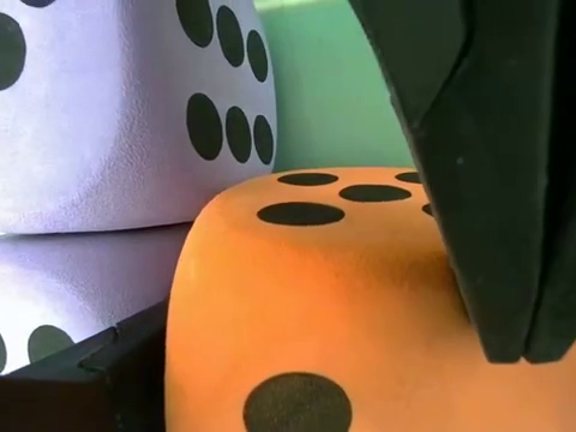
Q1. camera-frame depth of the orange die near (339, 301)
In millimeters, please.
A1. That's 63 mm.

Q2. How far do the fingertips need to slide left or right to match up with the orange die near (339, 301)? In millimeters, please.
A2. 8 mm left.

